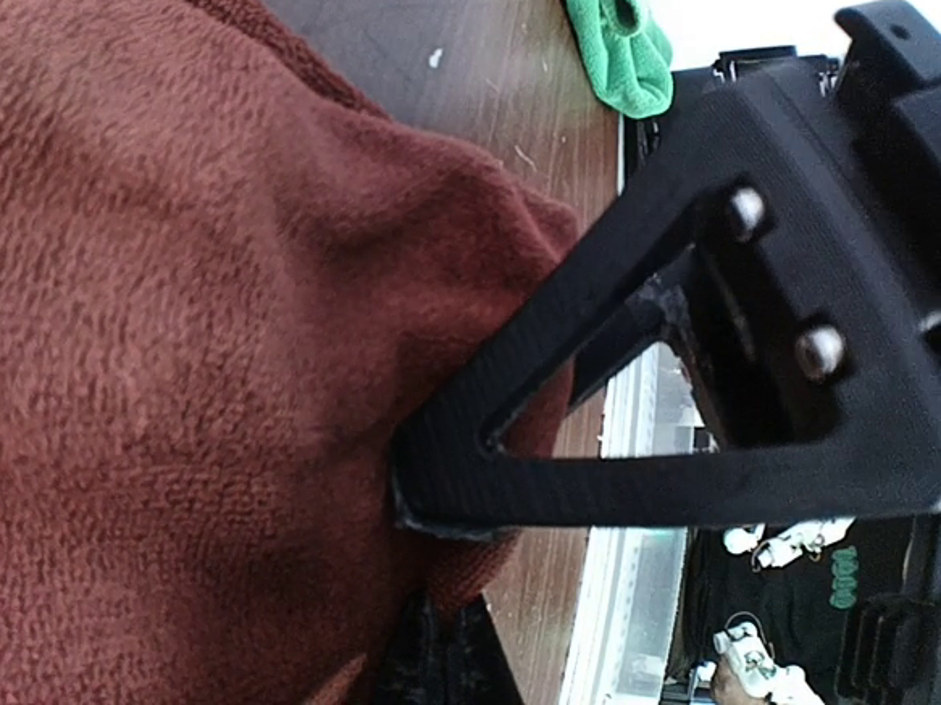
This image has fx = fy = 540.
Query: gripper left of the green towel near (627, 52)? (yes/no)
Result: Yes
Query: Answer right or left: where is the green towel near (627, 52) relative to the cloth near (196, 273) in the photo?
Result: Right
Query: Relative to the photo, should the cloth near (196, 273) be pushed down or up so it arrives at the green towel near (627, 52)?
Result: Up
Query: Which way, closer to the camera or farther from it, must the green towel near (627, 52) be carried to arrive at the cloth near (196, 273)?
Result: Closer
